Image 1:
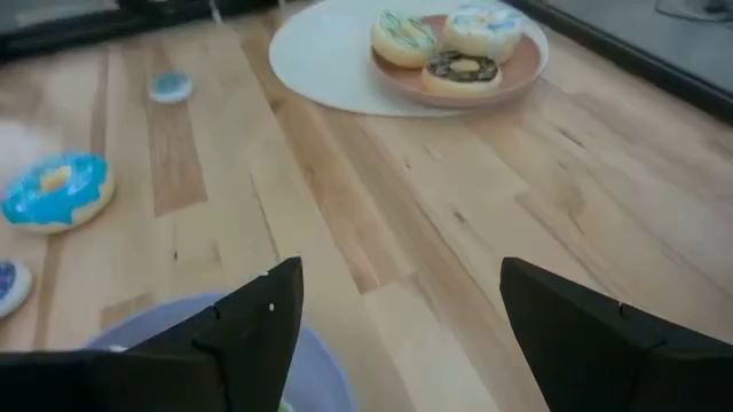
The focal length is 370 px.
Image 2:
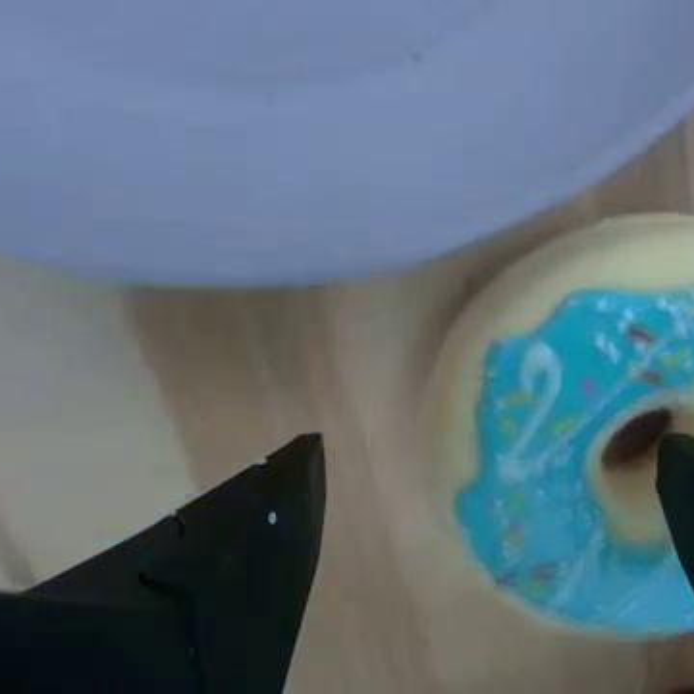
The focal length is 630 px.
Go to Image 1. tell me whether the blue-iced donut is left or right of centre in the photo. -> Left
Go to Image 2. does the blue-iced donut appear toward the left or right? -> Right
